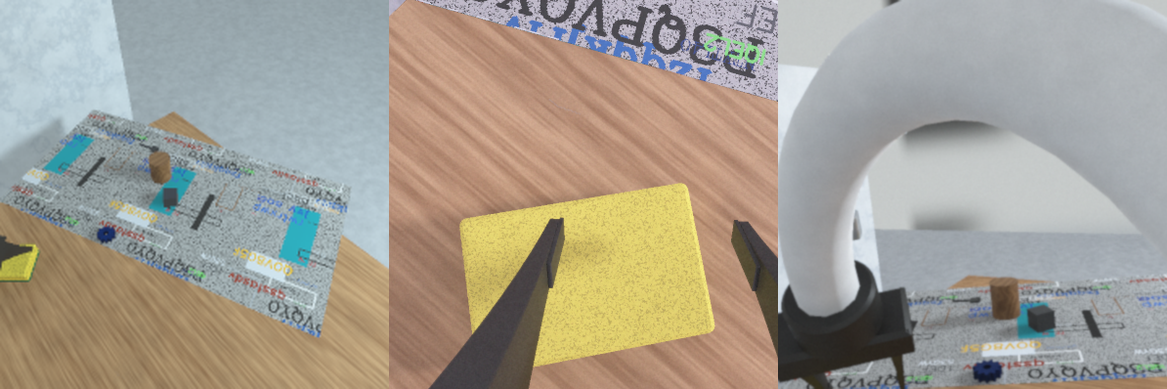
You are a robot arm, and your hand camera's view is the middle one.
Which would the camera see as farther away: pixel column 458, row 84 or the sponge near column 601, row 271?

My answer is pixel column 458, row 84.

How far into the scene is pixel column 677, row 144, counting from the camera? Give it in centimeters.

Pixel column 677, row 144 sits about 21.5 centimeters away.

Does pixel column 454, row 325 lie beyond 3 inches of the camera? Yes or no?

yes

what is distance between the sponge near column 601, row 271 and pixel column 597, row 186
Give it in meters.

They're about 0.049 meters apart.

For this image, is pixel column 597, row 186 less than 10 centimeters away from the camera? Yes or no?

no

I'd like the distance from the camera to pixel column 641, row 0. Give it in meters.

It's 0.226 meters away.

